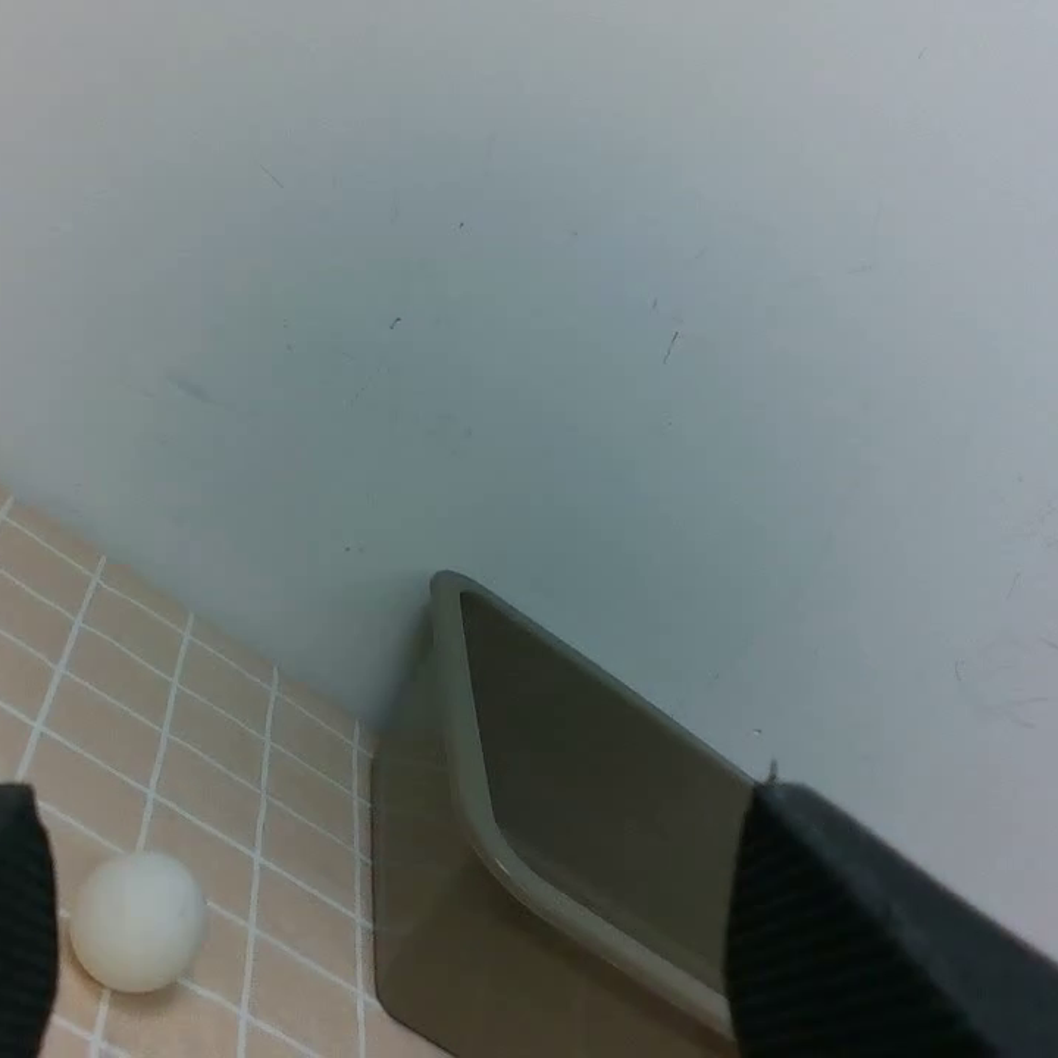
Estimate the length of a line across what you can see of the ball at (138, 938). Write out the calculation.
Actual size: about 3.9 cm
Endpoints: (138, 853), (138, 992)
Apparent size = 992 - 853 = 139 px
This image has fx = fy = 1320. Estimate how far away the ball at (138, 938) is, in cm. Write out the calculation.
Depth = focal length * actual size / apparent size = 1320 * 3.9 / 139 = 37.0 cm
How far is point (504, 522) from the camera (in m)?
0.61
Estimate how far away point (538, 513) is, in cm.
60.9
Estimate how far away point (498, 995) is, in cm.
46.0
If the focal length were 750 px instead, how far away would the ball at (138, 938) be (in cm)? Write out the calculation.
Depth = focal length * actual size / apparent size = 750 * 3.9 / 139 = 21.0 cm
